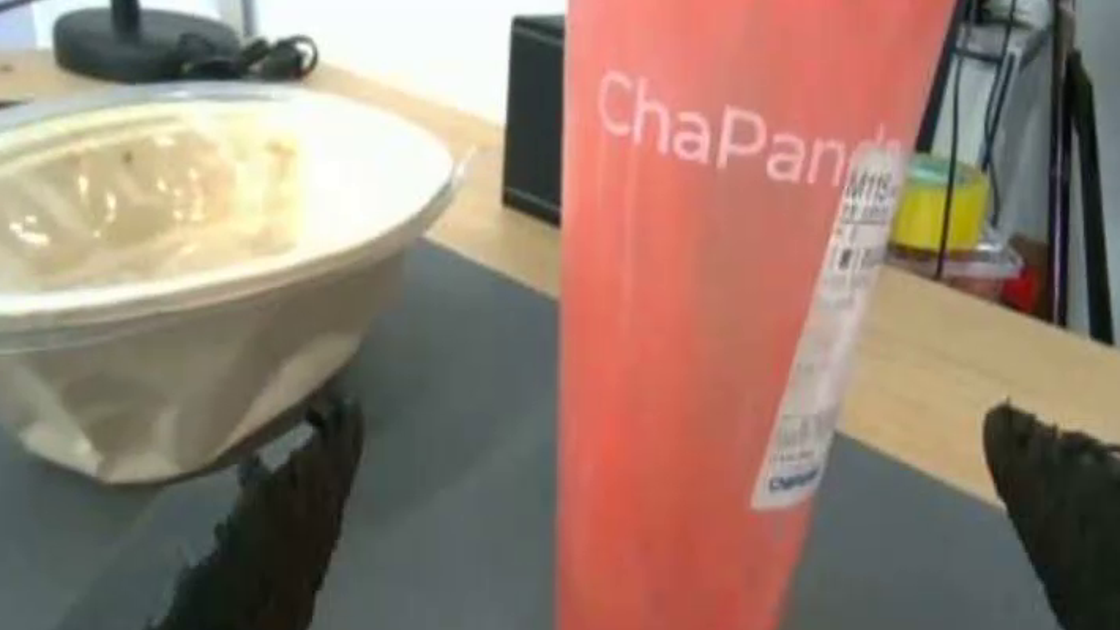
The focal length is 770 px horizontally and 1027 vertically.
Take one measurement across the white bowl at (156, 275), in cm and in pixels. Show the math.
Real span ≈ 14.2 cm
Edge pixels: (156, 87), (156, 479)
Apparent span = 479 - 87 = 392 px
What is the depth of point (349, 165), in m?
0.330
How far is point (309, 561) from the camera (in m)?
0.105
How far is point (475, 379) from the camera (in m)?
0.307
